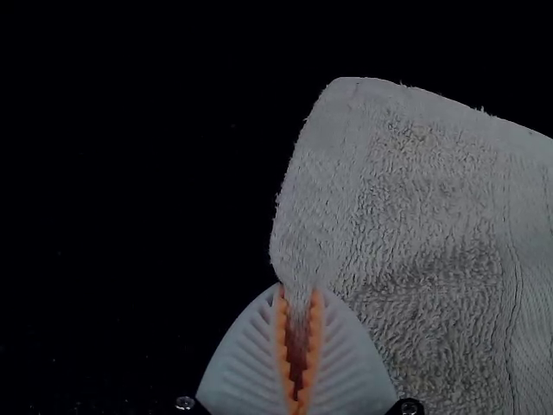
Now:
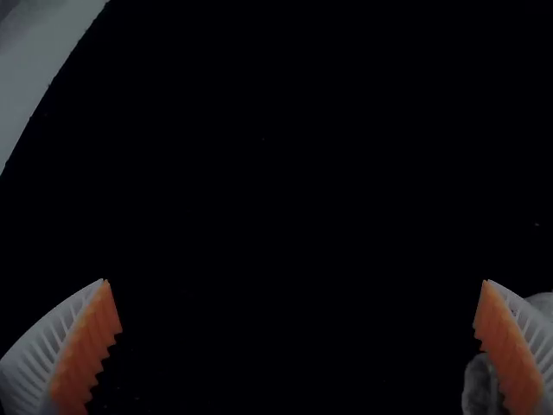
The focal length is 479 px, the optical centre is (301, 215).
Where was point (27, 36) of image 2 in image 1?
out of view
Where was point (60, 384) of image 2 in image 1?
on the gripper
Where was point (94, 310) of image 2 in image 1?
on the gripper
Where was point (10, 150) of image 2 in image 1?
out of view
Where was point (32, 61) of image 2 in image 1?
out of view
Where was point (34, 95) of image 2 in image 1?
out of view
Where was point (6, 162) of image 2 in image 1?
out of view
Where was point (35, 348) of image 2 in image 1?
on the gripper
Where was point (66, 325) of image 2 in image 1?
on the gripper
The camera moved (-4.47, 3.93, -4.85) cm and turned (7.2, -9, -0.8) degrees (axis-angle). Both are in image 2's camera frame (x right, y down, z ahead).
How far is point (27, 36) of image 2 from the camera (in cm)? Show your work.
Match in image 1: out of view, so can't triangulate
Depth by eye ~ 38.9 cm
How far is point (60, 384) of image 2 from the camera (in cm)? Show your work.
Match in image 1: it moves with the camera, so can't triangulate
Depth by eye ~ 8.9 cm
